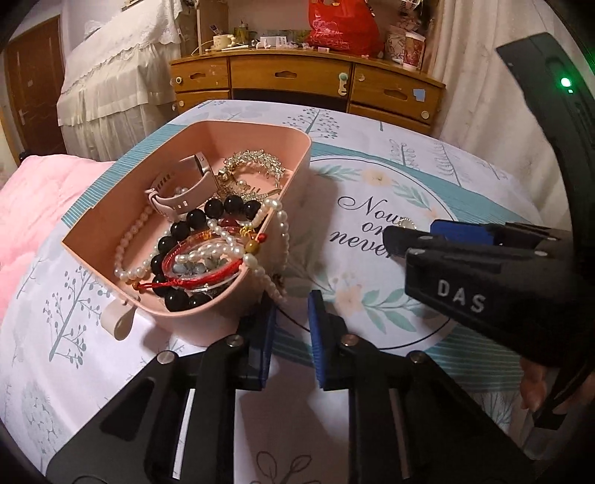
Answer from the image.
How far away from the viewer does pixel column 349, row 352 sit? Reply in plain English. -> The depth of pixel column 349, row 352 is 7.0 cm.
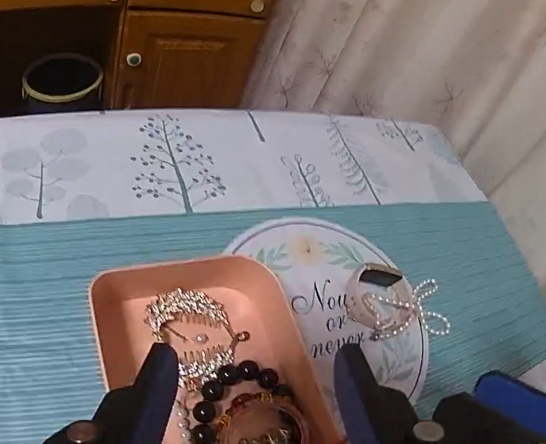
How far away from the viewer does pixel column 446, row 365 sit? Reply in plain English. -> The depth of pixel column 446, row 365 is 34.9 cm.
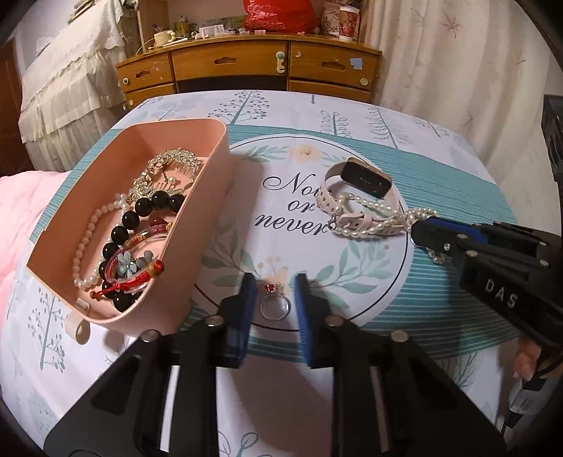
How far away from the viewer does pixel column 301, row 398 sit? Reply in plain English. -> The depth of pixel column 301, row 398 is 9.0 cm.
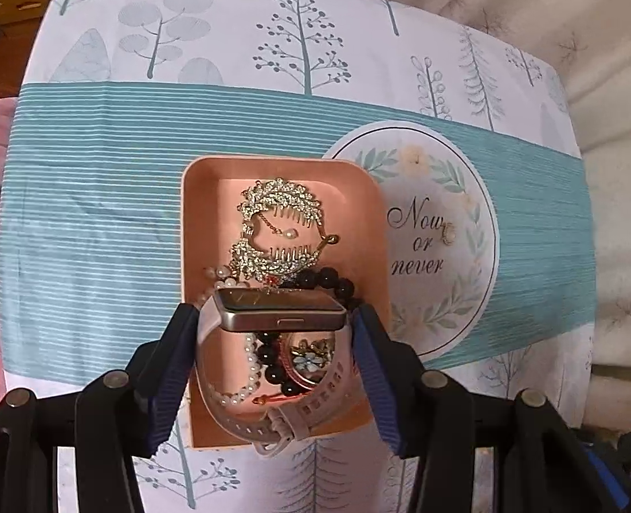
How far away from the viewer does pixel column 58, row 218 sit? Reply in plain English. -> The depth of pixel column 58, row 218 is 20.2 cm.
